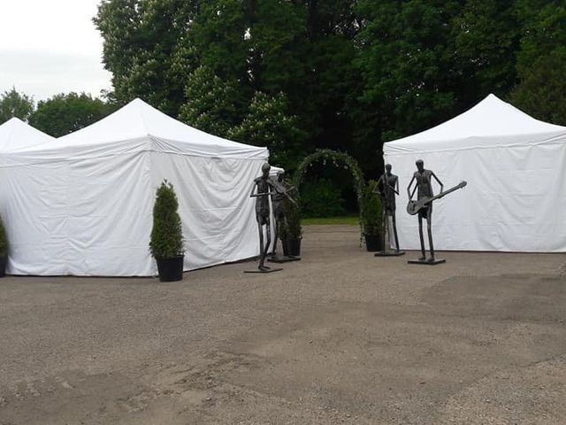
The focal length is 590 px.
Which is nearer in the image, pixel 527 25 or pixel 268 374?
pixel 268 374

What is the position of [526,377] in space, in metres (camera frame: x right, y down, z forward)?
(1.82, 1.23, 4.44)

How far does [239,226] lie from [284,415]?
361 inches

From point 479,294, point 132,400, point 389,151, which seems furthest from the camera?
point 389,151

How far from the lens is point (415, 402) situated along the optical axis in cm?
402

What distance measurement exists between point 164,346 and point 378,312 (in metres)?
2.48

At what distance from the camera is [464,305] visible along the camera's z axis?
7.09 m

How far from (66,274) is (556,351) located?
30.0ft

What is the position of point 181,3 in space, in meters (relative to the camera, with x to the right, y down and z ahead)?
(-4.87, -10.07, 28.55)

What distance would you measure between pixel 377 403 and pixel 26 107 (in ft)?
225

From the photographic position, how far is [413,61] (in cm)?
2500

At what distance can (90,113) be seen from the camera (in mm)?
56781

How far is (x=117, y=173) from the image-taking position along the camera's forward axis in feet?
35.7

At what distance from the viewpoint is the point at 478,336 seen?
223 inches

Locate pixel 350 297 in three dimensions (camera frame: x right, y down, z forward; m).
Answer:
(0.90, 1.12, 7.85)

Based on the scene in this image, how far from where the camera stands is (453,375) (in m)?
4.54

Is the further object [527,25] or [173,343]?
[527,25]

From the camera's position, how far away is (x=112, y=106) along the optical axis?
38.1 meters

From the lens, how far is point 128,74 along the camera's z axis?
28.0m

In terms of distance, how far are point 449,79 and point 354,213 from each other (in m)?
8.40

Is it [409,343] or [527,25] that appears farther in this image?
[527,25]

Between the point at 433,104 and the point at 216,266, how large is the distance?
52.9 feet

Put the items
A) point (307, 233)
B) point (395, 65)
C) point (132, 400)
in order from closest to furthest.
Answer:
1. point (132, 400)
2. point (307, 233)
3. point (395, 65)
